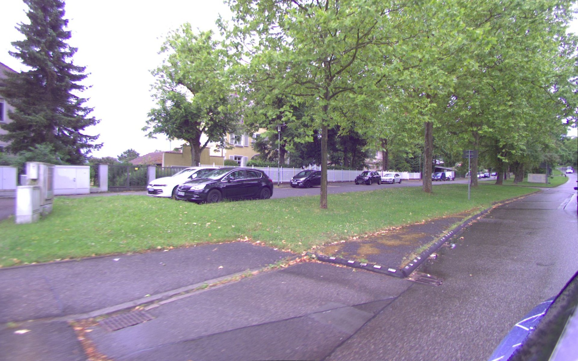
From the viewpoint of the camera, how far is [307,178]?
977 inches

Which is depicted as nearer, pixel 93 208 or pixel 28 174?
pixel 28 174

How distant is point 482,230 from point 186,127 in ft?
63.2

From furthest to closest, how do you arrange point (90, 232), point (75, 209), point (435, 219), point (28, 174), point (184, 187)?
point (184, 187), point (435, 219), point (75, 209), point (28, 174), point (90, 232)

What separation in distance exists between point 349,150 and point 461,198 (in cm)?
2837

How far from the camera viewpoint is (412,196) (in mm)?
16644

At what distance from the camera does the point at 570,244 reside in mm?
6729

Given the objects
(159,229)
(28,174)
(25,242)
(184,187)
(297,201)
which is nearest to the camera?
(25,242)

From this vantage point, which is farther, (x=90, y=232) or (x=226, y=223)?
(x=226, y=223)

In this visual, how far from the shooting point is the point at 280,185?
25.5 m

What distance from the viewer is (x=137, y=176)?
19.5 meters

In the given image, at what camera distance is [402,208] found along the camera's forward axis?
37.8ft

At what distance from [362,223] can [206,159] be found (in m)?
23.0

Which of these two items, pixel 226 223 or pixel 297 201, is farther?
pixel 297 201

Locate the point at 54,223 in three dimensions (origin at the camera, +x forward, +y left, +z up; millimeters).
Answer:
(7026, 5426, -1065)

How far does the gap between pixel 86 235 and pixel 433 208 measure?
38.6 ft

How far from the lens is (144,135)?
897 inches

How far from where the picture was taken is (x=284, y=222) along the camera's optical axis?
27.3 ft

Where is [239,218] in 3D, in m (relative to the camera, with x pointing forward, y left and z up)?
(8.55, 1.30, -1.15)

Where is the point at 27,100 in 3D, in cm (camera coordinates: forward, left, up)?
(1699, 1465, 419)

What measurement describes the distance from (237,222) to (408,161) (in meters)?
60.3

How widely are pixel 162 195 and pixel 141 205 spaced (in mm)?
3003

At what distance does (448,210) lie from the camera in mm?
12042
